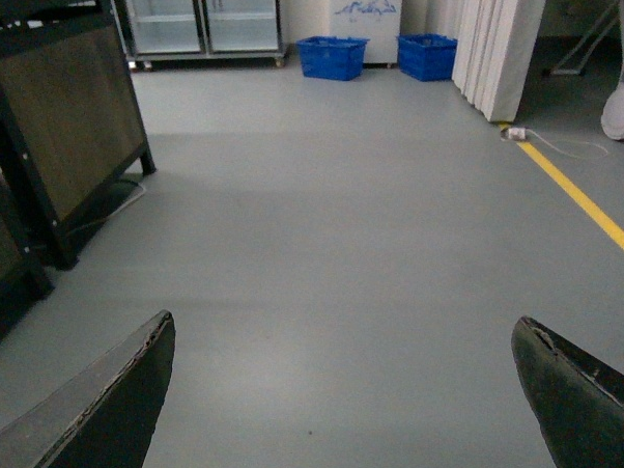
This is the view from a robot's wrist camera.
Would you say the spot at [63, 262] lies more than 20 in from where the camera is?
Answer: yes
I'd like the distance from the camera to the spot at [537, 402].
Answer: 0.089 m
